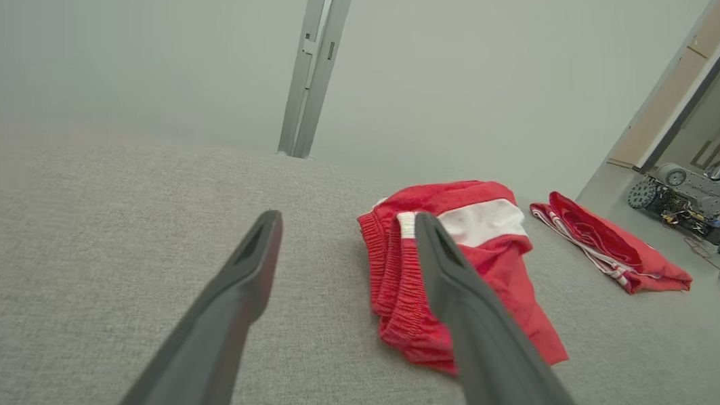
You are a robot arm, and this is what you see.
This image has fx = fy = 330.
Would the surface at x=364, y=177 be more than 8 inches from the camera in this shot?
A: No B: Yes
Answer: B
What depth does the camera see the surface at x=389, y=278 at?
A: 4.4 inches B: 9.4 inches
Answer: B
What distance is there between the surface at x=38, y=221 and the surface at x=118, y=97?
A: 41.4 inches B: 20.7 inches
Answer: B
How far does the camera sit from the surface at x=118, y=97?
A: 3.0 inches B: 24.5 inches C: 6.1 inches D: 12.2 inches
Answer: B
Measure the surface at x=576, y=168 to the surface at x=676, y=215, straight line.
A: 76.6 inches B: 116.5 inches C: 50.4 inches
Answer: A
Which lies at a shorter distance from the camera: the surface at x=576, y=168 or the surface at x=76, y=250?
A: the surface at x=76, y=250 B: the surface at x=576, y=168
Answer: A
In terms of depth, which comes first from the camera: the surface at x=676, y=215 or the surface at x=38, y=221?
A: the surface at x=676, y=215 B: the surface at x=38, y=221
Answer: B
